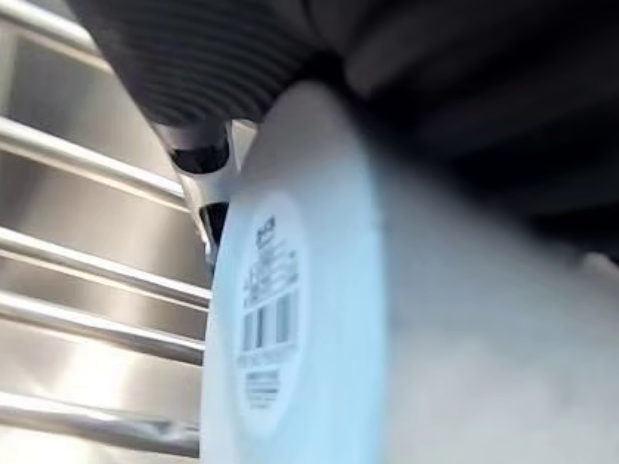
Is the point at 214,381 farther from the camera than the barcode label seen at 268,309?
Yes
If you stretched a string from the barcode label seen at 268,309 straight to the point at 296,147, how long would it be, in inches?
About 1.2 inches
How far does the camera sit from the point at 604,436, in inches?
About 2.3 inches
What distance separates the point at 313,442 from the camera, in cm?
About 6.1 centimetres
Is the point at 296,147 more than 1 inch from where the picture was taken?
Yes
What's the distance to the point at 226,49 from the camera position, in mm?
About 82 millimetres
